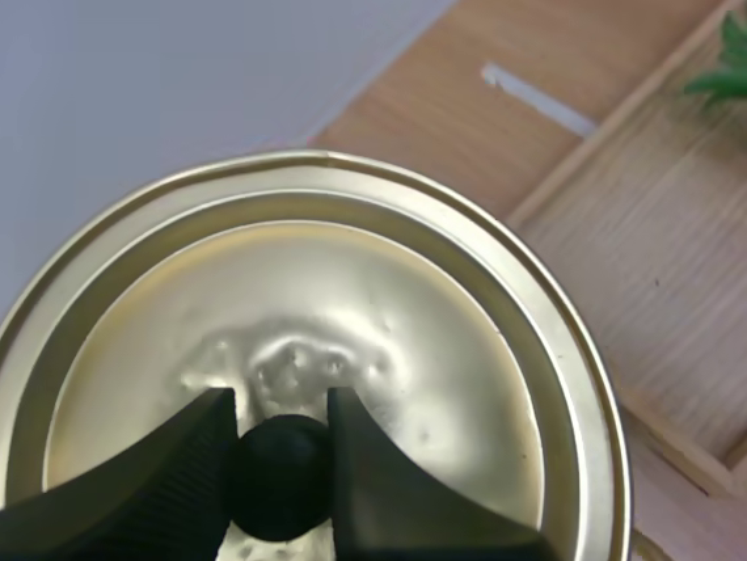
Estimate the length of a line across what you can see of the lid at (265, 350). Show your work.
Physical span: about 15.9 cm
Edge pixels: (6, 320), (611, 392)
Span in the image = sqrt((611 - 6)^2 + (392 - 320)^2) = 609 px
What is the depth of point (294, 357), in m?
0.14
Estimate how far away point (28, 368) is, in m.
0.14
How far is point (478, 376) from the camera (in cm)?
13.8
